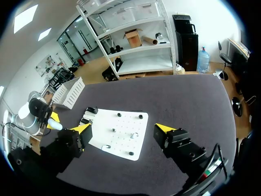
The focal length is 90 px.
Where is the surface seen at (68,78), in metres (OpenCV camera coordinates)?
(-1.796, -0.523, 2.252)

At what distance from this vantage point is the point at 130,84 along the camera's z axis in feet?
1.35

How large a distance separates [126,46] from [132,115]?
4.792ft

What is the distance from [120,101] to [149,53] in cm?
167.6

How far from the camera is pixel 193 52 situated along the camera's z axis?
36.65 inches

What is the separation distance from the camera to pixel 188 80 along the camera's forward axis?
298mm

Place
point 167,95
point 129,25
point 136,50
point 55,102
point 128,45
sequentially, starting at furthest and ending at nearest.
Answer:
point 128,45, point 136,50, point 129,25, point 55,102, point 167,95

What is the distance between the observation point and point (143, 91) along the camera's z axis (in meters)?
0.35

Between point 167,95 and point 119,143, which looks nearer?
point 119,143

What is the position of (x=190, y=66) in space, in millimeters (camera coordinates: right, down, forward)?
(1155, -522, 1152)

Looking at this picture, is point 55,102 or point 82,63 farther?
point 82,63

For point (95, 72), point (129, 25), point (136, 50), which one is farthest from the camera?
point (95, 72)

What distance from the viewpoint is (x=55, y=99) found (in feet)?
1.98

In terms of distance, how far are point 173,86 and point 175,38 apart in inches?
59.42

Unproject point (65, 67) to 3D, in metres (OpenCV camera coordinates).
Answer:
(-3.245, -1.474, 3.679)

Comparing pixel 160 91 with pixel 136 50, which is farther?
pixel 136 50

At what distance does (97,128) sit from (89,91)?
0.916 feet

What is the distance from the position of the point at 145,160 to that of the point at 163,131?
0.588 ft

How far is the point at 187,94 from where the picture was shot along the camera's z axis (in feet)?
0.86

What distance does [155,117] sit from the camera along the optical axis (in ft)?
0.86

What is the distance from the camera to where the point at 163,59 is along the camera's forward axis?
1485 mm

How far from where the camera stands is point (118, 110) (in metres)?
0.33

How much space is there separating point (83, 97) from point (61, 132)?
48.5 cm
